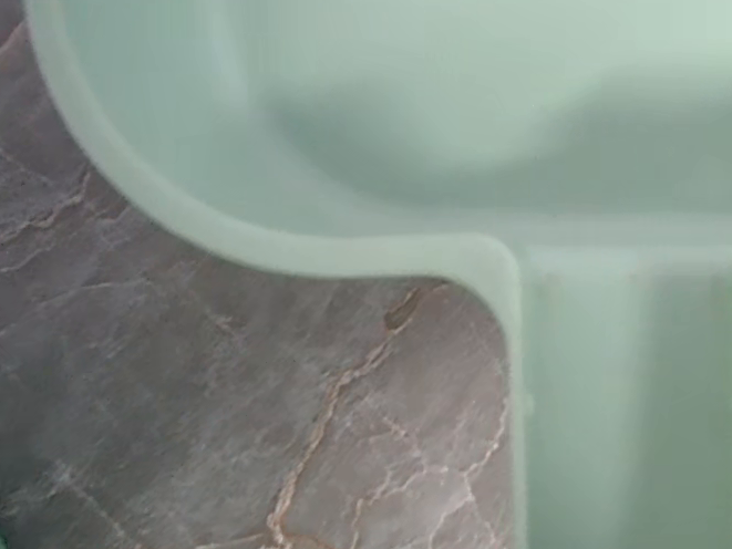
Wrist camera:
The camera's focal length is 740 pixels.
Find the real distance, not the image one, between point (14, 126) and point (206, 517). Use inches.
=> Roughly 3.9in.
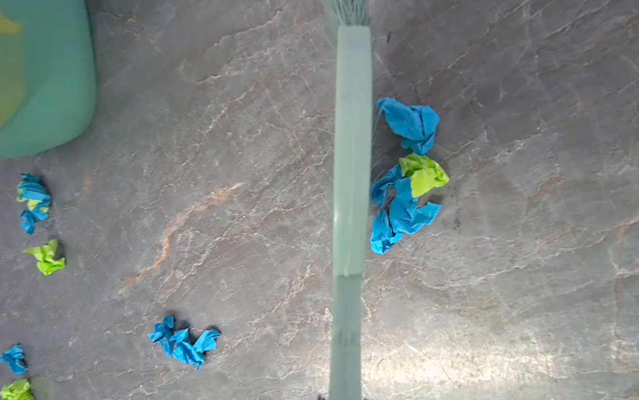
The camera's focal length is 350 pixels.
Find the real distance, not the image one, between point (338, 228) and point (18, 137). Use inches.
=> Roughly 13.0in.
